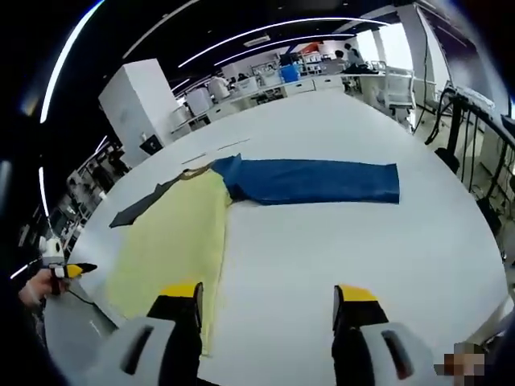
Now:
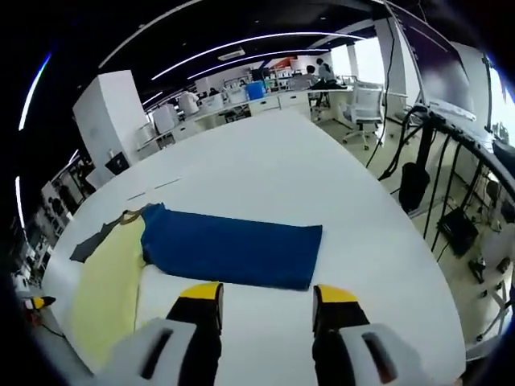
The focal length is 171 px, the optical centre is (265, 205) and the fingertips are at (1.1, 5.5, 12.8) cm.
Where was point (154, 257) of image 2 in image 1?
[248, 191]
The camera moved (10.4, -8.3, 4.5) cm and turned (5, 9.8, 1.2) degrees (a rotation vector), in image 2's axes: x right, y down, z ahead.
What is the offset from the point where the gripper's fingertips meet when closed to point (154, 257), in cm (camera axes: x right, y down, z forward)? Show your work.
Same point in image 1: (248, 191)
Lens distortion: too large to triangulate
Estimated depth ~ 23.8 cm
Right of the camera ~ -19.2 cm
Down from the camera ~ 9.0 cm
From the fingertips = (right, down, depth) - fingertips = (-19.2, 9.0, 23.8) - (1.1, 5.5, 12.8) = (-20.3, 3.5, 11.0) cm
Would closing now pinch that exact spot? no
